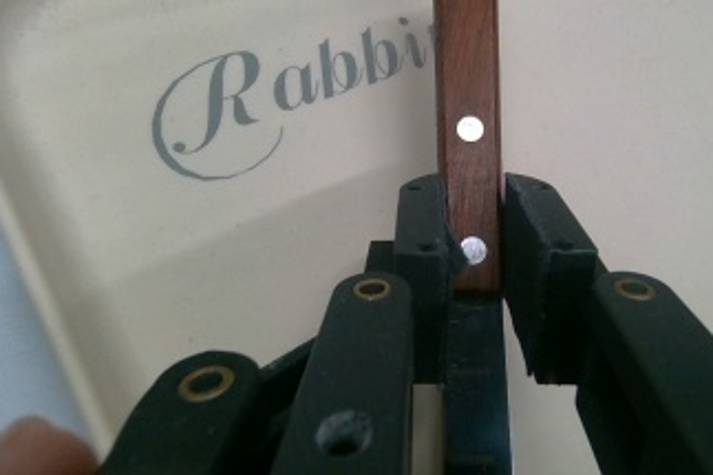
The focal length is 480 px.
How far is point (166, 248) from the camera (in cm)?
10.3
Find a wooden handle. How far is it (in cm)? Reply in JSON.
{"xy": [471, 162], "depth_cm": 9.8}
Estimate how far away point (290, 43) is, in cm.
12.9
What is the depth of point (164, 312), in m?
0.099
